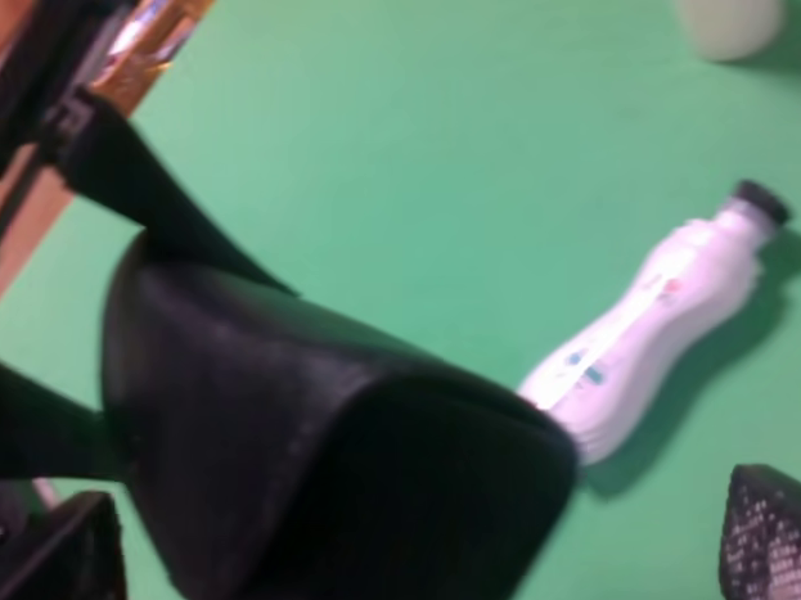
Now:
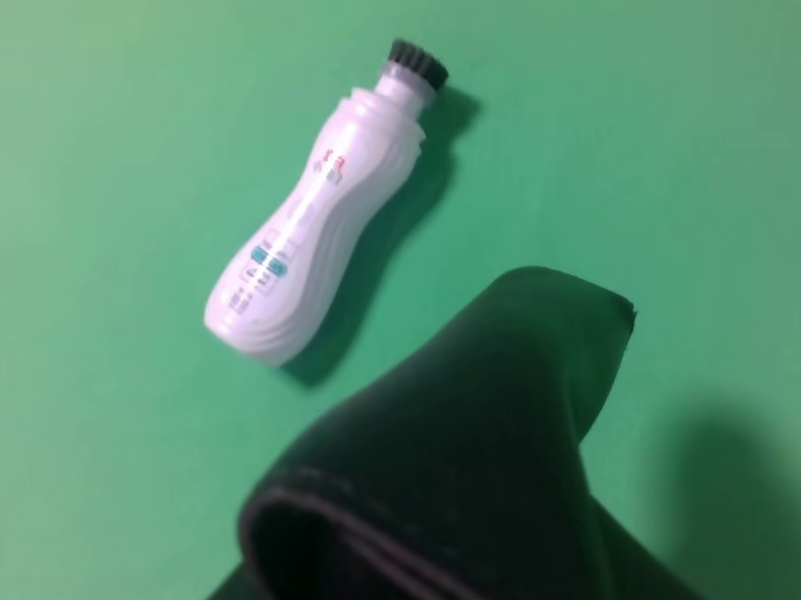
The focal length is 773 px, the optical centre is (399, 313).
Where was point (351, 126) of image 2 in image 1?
[688, 253]
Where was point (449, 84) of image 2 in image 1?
[790, 226]
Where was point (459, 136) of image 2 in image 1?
[794, 279]
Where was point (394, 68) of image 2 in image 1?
[739, 204]
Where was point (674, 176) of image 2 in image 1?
out of view
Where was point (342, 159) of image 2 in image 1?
[676, 283]
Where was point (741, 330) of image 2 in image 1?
out of view
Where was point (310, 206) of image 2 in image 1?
[636, 323]
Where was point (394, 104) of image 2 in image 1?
[734, 238]
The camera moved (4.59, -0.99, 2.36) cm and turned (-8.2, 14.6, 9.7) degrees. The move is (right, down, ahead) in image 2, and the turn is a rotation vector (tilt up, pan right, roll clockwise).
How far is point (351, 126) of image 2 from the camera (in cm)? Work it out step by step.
Same point in image 1: (688, 253)
Lens distortion: small
Without the rotation = (688, 253) rotated by (8.2, -14.6, -9.7) degrees = (461, 116)
Parallax in x = 461 - 351 = 110 px
Pixels from centre = 461 - 399 = 62 px
Depth = (focal length * move right - pixels from centre * move ahead) / parallax = (773 * 4.59 - 62 * 2.36) / 110 = (3548.07 - 146.32) / 110 = 3401.75 / 110 = 30.9 cm
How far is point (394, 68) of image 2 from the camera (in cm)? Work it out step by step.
Same point in image 1: (739, 204)
Lens distortion: small
Without the rotation = (739, 204) rotated by (8.2, -14.6, -9.7) degrees = (501, 62)
Parallax in x = 501 - 394 = 107 px
Pixels from centre = 501 - 399 = 102 px
Depth = (focal length * move right - pixels from centre * move ahead) / parallax = (773 * 4.59 - 102 * 2.36) / 107 = (3548.07 - 240.72) / 107 = 3307.35 / 107 = 30.9 cm
